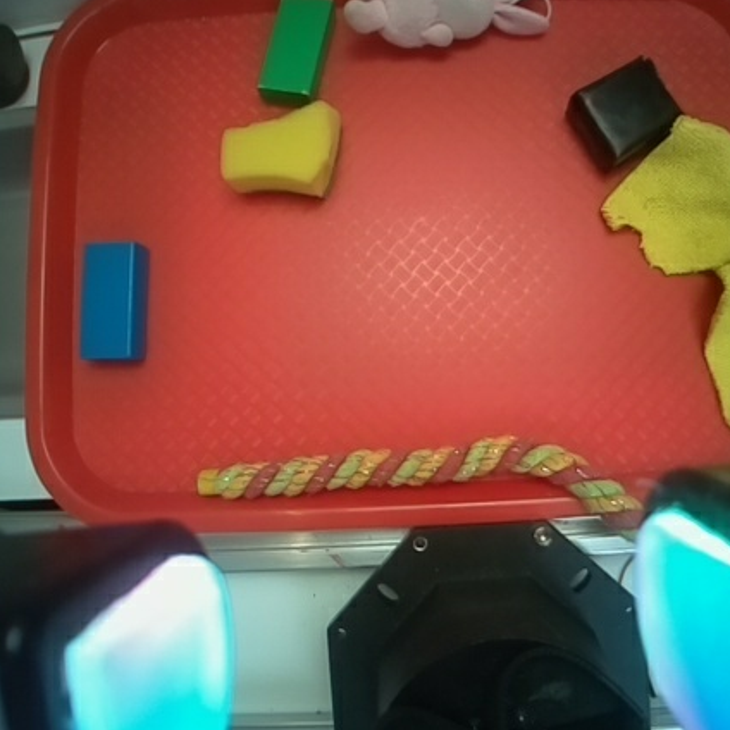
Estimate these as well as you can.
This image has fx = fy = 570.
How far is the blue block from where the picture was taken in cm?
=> 29.2
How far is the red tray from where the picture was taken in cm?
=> 30.6
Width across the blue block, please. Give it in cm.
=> 3.5
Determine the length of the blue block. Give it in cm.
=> 6.4
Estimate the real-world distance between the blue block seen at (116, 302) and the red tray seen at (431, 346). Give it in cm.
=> 16.7
